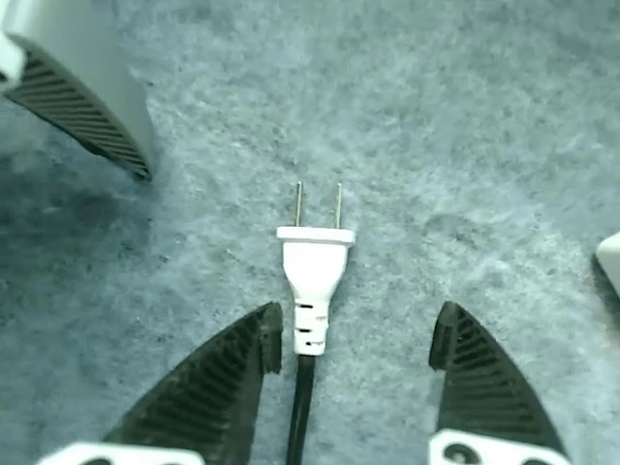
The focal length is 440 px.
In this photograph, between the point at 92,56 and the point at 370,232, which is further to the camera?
the point at 370,232

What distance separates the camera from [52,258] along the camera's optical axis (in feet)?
0.494

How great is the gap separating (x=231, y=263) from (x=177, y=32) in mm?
84

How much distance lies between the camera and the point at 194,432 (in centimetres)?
8.1

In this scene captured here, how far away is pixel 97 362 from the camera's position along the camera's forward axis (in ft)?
0.481

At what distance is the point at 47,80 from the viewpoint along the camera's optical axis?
92mm

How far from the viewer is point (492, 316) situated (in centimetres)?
13.9

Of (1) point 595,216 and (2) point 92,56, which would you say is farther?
(1) point 595,216

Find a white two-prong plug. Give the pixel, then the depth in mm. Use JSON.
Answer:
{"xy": [314, 263], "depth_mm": 133}

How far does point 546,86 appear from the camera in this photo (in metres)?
0.144

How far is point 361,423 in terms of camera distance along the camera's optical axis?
0.140 metres

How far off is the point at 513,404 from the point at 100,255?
5.20 inches

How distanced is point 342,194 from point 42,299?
108mm

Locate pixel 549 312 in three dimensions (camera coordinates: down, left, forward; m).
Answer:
(0.025, -0.072, 0.138)

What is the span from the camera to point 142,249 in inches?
5.85

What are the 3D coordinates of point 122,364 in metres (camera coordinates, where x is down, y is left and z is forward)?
(0.044, 0.066, 0.146)

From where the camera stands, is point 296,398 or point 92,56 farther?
point 296,398
